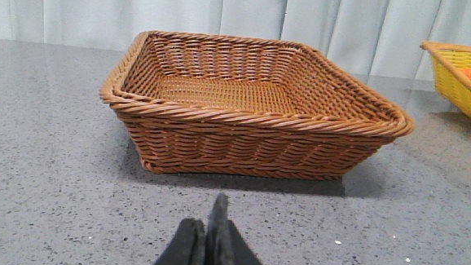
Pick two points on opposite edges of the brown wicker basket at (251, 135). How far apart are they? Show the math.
Real size ≈ 23.7 cm
Edge pixels: (102, 100), (405, 112)
Apparent size = sqrt((405 - 102)^2 + (112 - 100)^2) = 303 px
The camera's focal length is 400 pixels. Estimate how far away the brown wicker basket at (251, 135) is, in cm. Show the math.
Depth = focal length * real size / apparent size = 400 * 23.7 / 303 = 31.3 cm
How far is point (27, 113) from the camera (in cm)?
41.5
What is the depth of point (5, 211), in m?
0.259
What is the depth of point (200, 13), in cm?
72.7
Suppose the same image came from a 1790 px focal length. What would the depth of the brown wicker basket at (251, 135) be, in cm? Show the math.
Depth = focal length * real size / apparent size = 1790 * 23.7 / 303 = 140.0 cm
